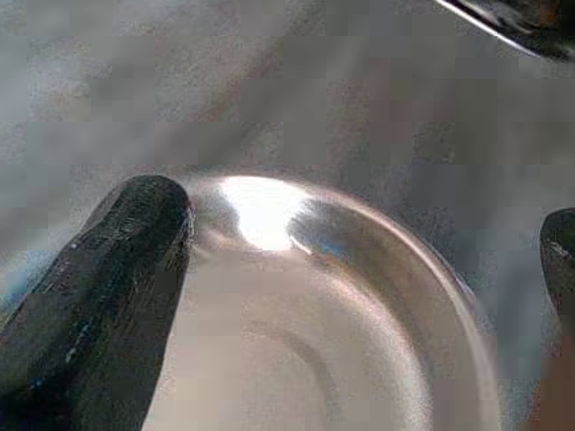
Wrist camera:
**Question:** Which is closer: point <474, 200>, point <522, 0>?
**Answer:** point <522, 0>

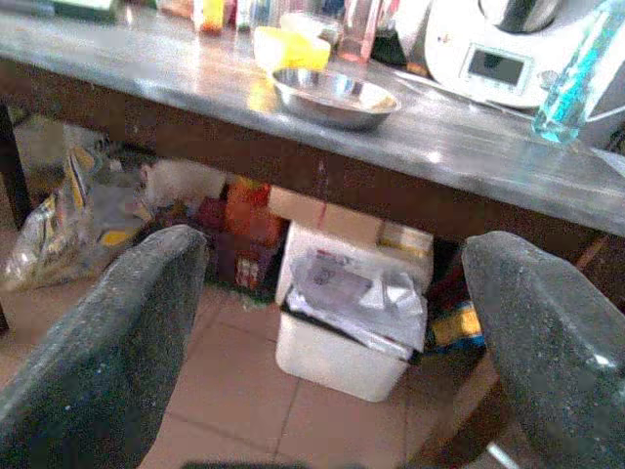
**Question:** Which is closer: point <397, 179>, point <314, 380>?
**Answer:** point <397, 179>

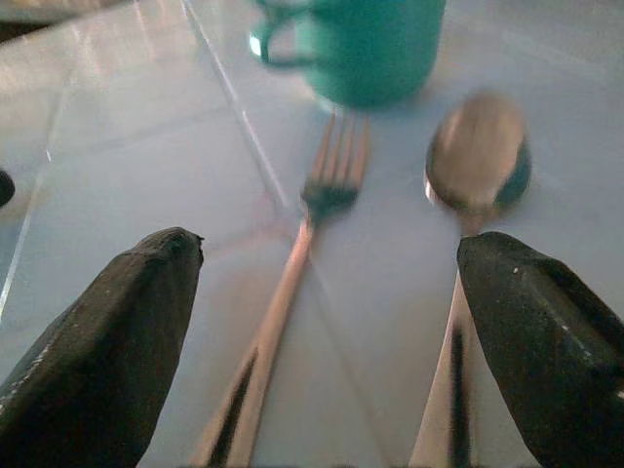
**Question:** Which is closer: point <521, 357>, point <210, 132>?
**Answer:** point <521, 357>

